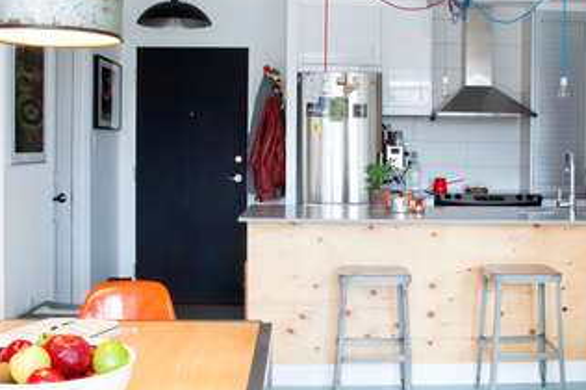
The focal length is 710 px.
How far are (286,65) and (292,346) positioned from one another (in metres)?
2.67

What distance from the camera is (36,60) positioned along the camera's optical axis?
455 cm

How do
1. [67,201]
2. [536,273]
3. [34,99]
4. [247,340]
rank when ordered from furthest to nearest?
1. [67,201]
2. [34,99]
3. [536,273]
4. [247,340]

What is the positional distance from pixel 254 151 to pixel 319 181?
74cm

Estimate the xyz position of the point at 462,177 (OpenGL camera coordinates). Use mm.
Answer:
(1499, 157, -6223)

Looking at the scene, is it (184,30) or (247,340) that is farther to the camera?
(184,30)

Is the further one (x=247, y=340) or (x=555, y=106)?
(x=555, y=106)

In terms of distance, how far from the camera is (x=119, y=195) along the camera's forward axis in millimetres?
6258

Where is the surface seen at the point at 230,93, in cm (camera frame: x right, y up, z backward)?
(-54, 88, -618)

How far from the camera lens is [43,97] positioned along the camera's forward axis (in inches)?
186

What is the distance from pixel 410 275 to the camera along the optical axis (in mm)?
3665

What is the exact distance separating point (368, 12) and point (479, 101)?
1141 millimetres

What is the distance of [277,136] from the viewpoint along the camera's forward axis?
18.7 feet

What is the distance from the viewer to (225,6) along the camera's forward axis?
20.2ft

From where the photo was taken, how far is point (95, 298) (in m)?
2.33

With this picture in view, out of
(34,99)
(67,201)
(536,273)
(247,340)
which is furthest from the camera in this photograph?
(67,201)

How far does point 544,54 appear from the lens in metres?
5.82

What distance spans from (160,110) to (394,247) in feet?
9.94

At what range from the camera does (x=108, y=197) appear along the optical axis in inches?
237

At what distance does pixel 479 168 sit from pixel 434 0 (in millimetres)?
1521

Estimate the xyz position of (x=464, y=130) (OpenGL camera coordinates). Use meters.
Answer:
(1.51, 0.57, -6.20)

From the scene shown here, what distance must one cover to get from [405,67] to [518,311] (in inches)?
98.0

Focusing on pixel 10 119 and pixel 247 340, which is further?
pixel 10 119
